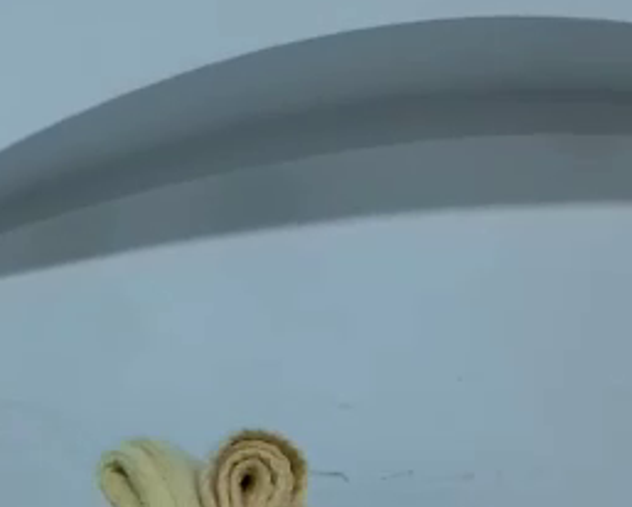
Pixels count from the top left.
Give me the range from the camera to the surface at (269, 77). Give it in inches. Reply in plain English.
The surface at (269, 77) is at a depth of 17.6 in.
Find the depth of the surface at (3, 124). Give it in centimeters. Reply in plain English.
Along the camera's viewing axis, the surface at (3, 124) is 43.4 cm out.
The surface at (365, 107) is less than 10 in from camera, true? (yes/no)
no
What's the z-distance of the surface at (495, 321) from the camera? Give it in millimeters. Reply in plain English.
The range from the camera to the surface at (495, 321) is 462 mm.
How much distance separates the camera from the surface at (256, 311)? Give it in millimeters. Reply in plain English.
The surface at (256, 311) has a depth from the camera of 502 mm.
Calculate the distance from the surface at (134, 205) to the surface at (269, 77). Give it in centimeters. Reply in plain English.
The straight-line distance between the surface at (134, 205) and the surface at (269, 77) is 29.5 cm.
